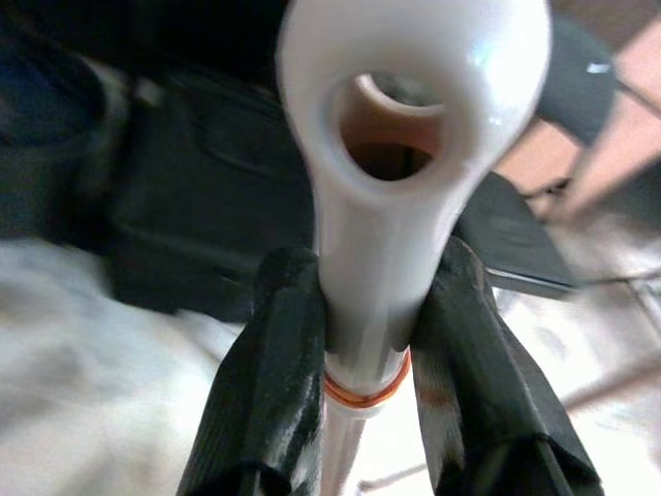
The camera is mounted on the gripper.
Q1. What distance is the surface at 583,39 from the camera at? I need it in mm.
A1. 867 millimetres

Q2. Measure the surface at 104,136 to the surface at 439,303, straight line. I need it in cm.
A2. 82.0 centimetres

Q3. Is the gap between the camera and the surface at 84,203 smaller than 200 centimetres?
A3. yes

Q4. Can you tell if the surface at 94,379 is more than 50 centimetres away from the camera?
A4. yes

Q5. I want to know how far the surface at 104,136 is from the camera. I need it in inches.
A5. 29.4 inches

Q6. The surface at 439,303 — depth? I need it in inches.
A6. 2.9 inches

